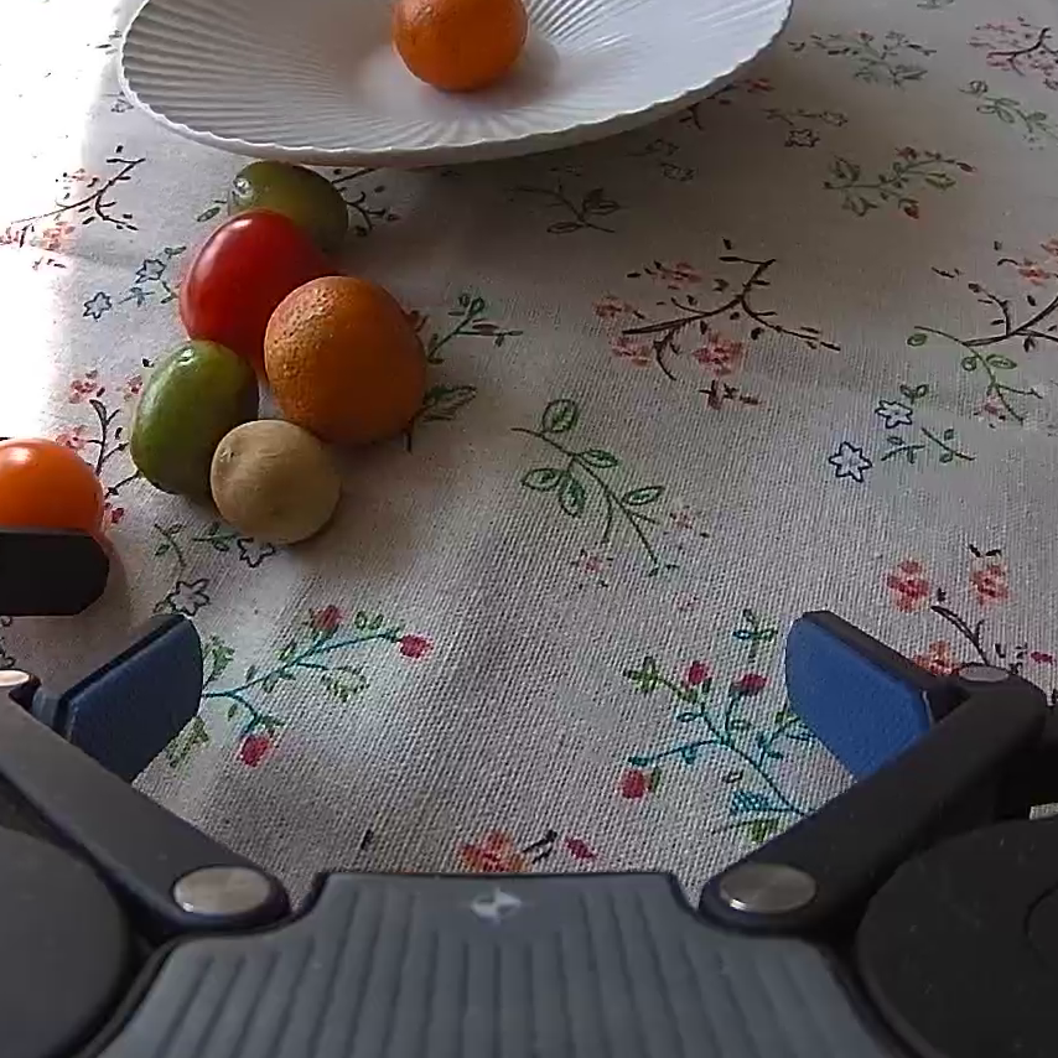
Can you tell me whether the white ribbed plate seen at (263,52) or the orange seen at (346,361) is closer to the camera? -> The orange is closer to the camera.
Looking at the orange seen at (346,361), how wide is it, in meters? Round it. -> I'd put it at 0.03 meters.
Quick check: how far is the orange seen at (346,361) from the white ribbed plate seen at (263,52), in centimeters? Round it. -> They're about 16 centimeters apart.
